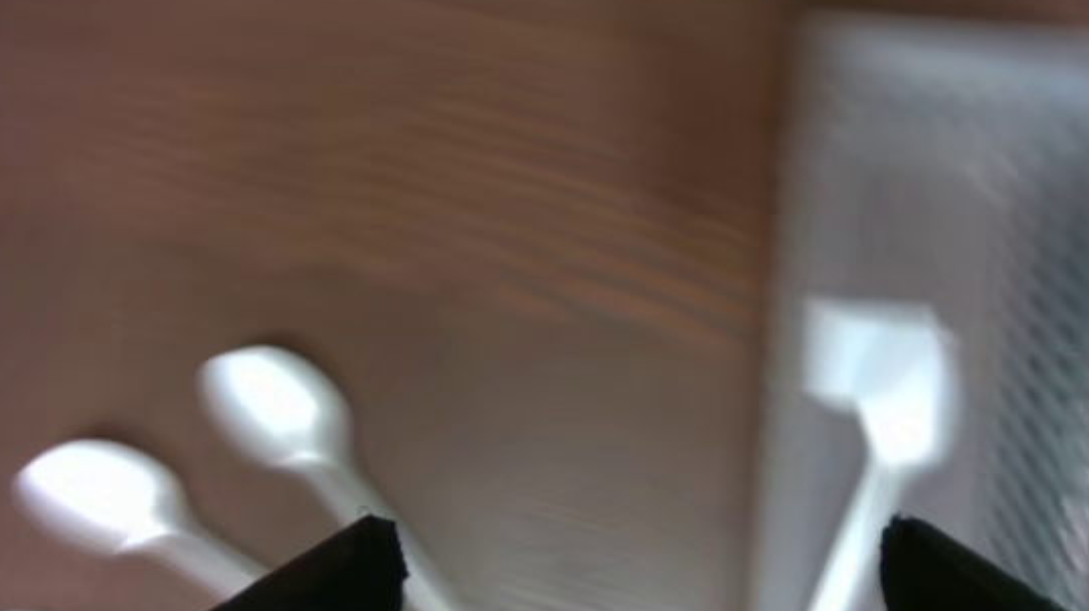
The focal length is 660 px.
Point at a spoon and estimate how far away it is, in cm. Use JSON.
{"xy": [96, 490], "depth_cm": 31.3}
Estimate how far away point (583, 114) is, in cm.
32.5
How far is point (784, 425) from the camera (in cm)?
31.5
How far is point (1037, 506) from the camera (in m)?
0.307
